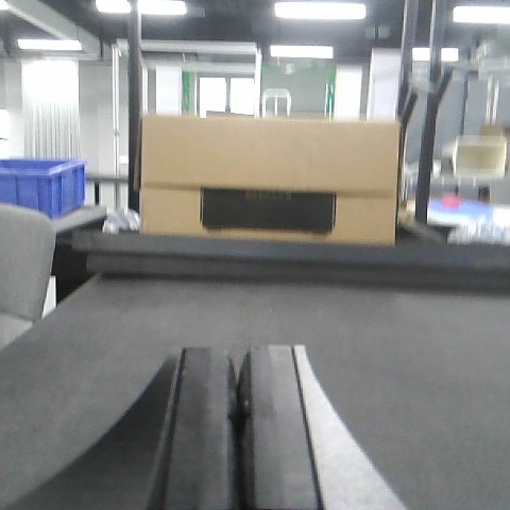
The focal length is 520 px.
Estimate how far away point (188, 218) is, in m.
0.956
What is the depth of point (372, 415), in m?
0.495
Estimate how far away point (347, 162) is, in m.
0.935
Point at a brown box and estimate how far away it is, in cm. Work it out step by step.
Position in the image: (267, 159)
Edges: (141, 174), (396, 183)
Span in pixels = √((396 − 141)² + (183 − 174)²) = 255 px
True span ≈ 45.9 cm
Distance from the camera = focal length × true span / span in pixels = 520 × 45.9 / 255 = 93.6 cm
